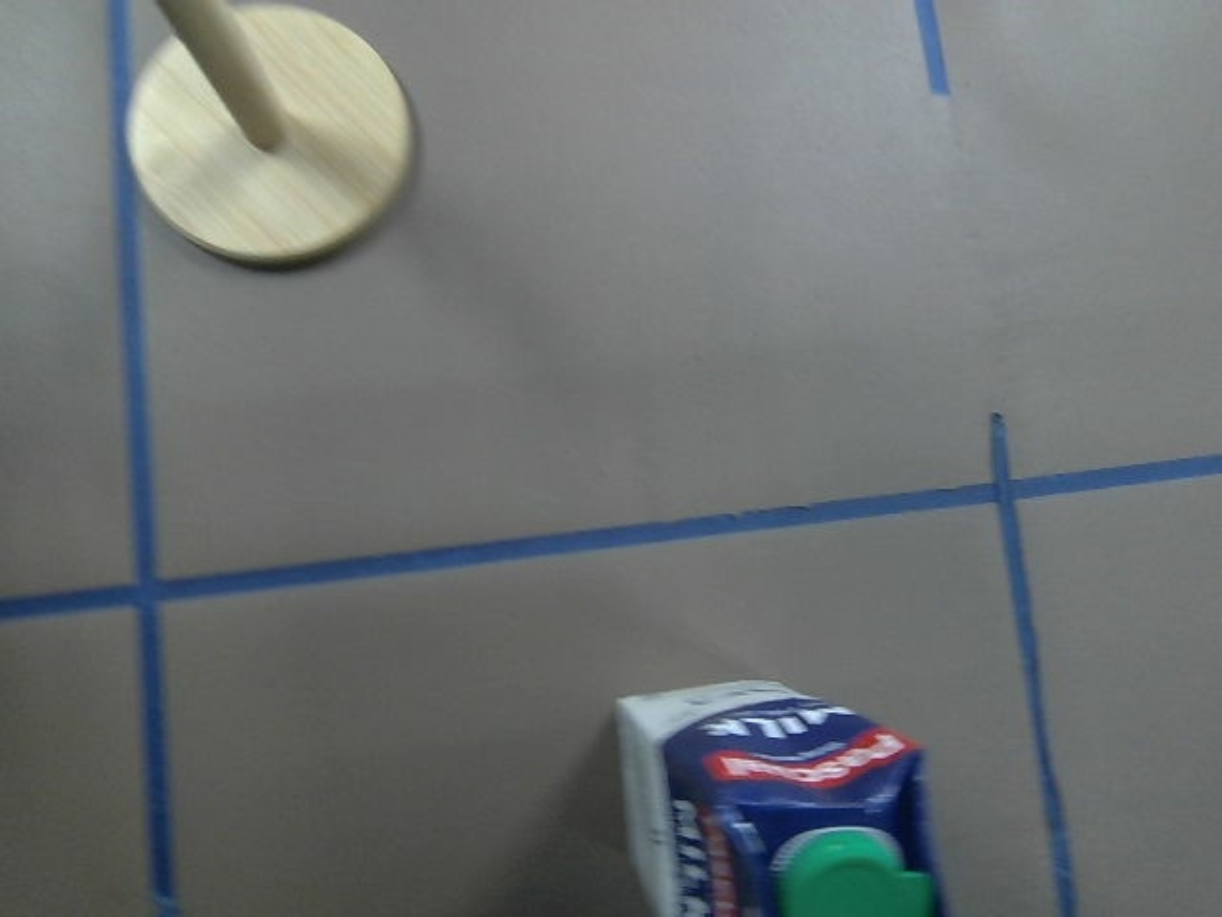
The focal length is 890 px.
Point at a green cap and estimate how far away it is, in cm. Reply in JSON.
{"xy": [858, 879], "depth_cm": 23.3}
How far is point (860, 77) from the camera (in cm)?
45.5
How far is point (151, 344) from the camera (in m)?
0.406
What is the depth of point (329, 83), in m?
0.421
